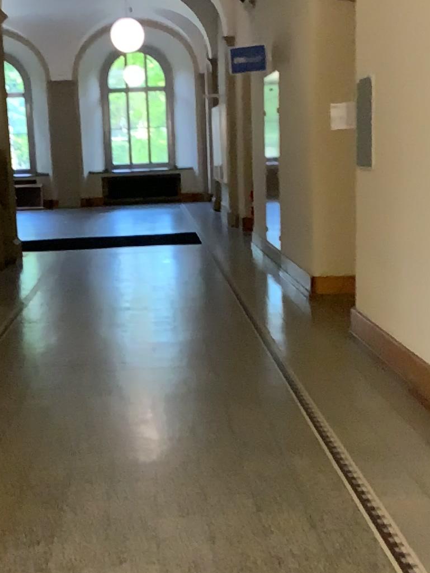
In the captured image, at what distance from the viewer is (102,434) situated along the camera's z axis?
14.8ft

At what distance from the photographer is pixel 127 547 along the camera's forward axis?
326 centimetres

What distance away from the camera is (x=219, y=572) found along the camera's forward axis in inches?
120

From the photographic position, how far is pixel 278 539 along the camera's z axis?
3.31 metres

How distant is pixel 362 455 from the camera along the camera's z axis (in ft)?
13.6

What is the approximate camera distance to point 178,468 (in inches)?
160
